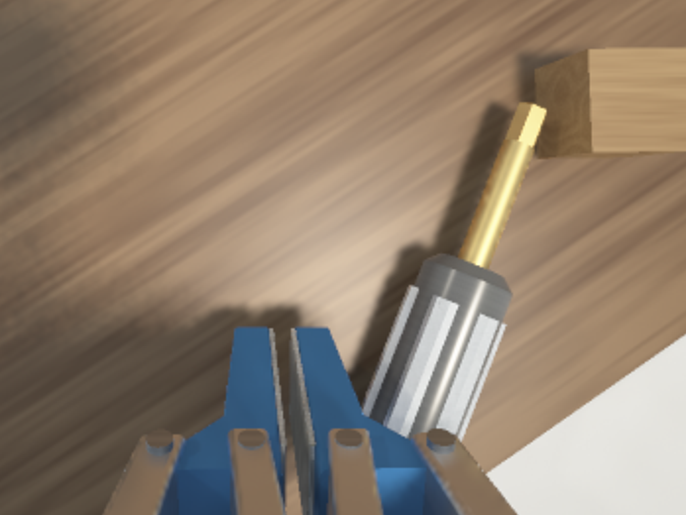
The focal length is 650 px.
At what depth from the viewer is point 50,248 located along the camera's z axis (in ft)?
0.502

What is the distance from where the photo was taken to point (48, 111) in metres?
0.150

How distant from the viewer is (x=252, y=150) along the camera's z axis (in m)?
0.162

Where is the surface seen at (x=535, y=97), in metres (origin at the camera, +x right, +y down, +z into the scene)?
(0.050, -0.042, 0.177)

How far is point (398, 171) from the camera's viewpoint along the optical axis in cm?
17.0

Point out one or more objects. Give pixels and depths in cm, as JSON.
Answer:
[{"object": "screwdriver", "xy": [455, 311], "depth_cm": 15.4}, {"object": "block", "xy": [616, 105], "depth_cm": 15.6}]

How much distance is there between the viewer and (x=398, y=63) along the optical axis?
16.8cm

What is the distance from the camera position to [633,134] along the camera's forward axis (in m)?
0.157

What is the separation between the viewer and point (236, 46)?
6.24 inches

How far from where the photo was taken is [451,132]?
17.3cm
